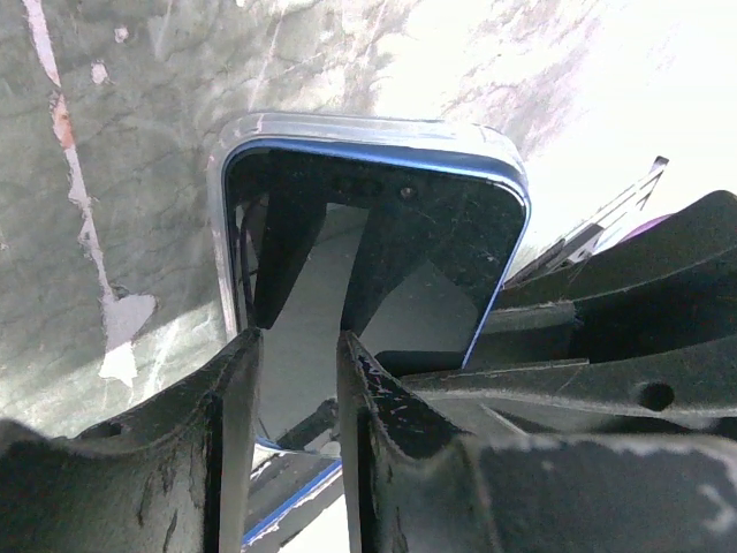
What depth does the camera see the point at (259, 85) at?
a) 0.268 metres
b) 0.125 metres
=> b)
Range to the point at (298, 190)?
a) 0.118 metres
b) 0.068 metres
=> a)
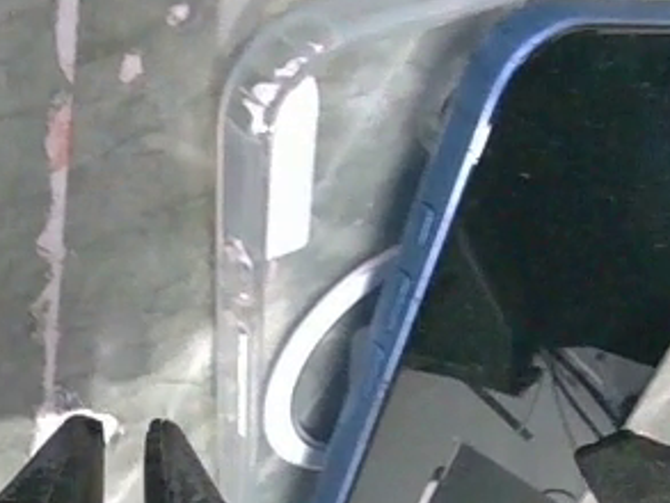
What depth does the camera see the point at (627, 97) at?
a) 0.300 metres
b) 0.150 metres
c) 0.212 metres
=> b)
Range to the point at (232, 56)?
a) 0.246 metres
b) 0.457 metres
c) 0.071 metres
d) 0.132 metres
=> d)
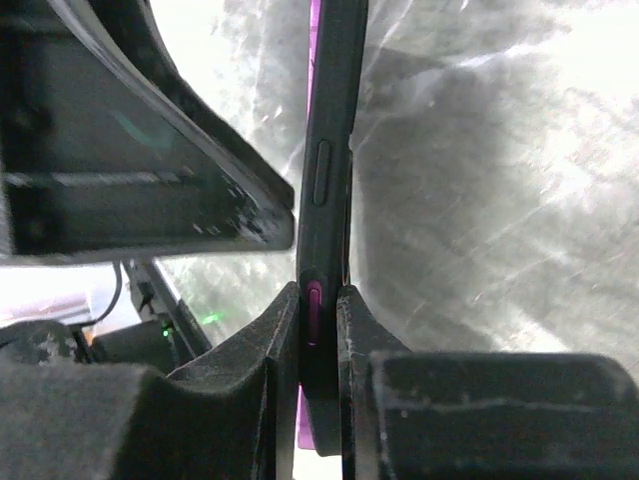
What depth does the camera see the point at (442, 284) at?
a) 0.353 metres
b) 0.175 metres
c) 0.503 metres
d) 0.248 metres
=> b)
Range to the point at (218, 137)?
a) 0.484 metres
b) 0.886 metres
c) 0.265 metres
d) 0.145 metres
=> d)
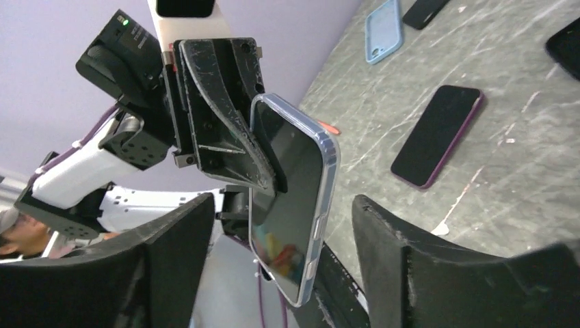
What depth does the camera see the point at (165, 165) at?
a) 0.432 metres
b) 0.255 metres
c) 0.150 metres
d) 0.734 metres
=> d)
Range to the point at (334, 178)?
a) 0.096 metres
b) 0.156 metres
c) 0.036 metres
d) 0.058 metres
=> b)
